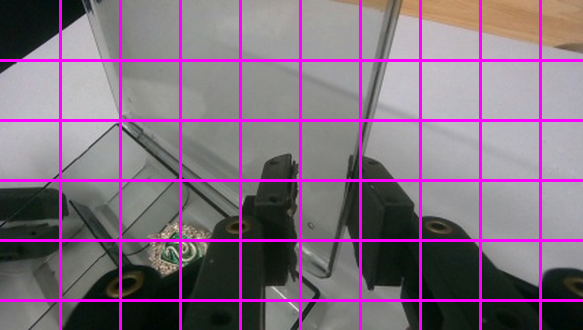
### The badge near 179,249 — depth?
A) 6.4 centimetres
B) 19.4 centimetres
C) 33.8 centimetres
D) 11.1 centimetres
B) 19.4 centimetres

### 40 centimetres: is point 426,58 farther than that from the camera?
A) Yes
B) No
B) No

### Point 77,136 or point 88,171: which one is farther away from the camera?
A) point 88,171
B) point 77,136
B) point 77,136

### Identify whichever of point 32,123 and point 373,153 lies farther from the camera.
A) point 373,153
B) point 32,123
B) point 32,123

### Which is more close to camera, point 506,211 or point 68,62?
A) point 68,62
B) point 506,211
B) point 506,211

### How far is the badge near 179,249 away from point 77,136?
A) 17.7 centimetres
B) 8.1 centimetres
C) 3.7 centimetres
A) 17.7 centimetres

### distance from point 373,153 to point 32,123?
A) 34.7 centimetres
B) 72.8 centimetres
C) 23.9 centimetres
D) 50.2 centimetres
A) 34.7 centimetres

